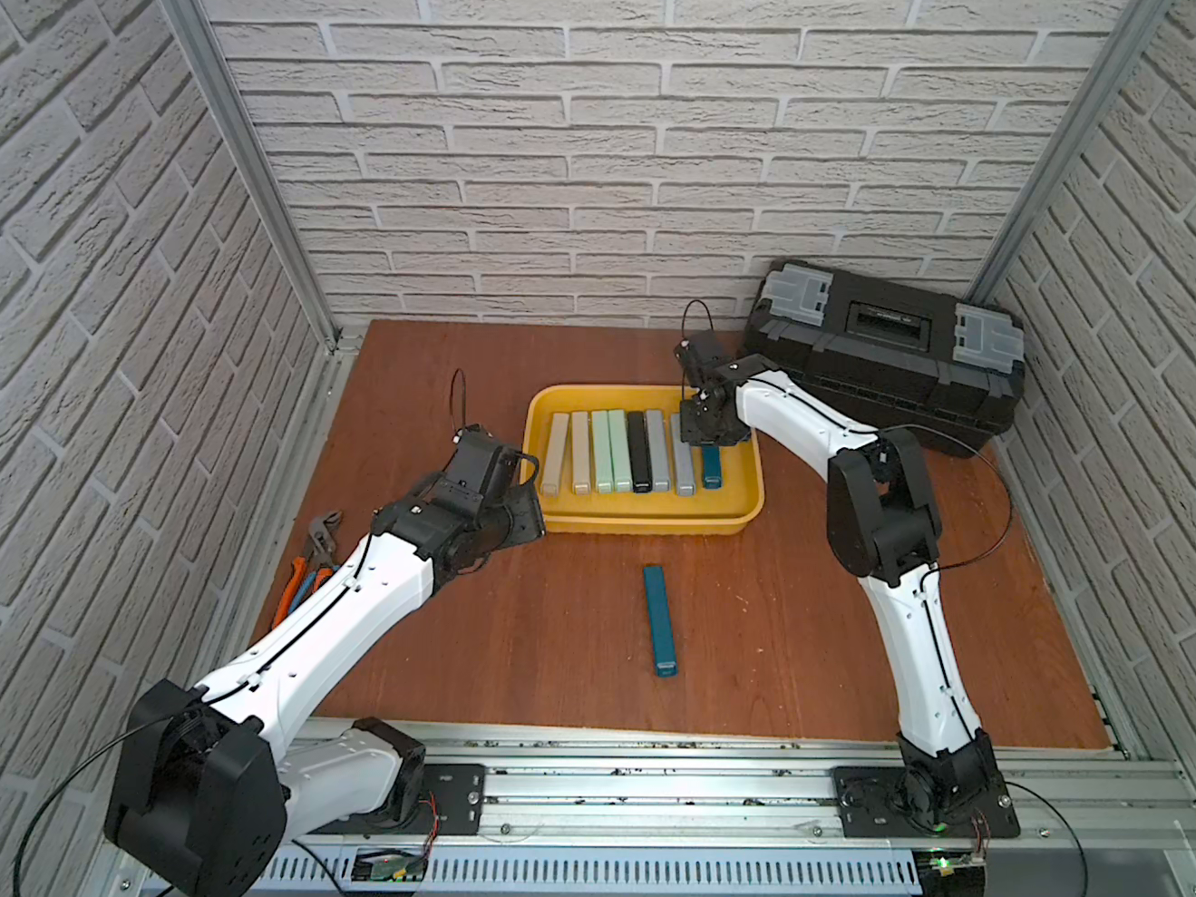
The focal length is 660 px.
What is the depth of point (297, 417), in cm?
116.1
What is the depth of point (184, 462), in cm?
85.0
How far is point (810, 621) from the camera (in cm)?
89.4
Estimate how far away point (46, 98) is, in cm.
62.5
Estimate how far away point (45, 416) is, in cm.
63.5
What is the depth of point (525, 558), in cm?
94.7
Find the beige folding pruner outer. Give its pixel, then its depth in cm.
(558, 429), 105.7 cm
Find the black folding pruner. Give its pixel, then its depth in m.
(636, 425), 1.062 m
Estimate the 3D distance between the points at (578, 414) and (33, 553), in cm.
68.0
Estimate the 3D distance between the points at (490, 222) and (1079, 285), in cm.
89.8
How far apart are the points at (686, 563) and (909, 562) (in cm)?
36.2
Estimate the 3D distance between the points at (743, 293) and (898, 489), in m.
0.607
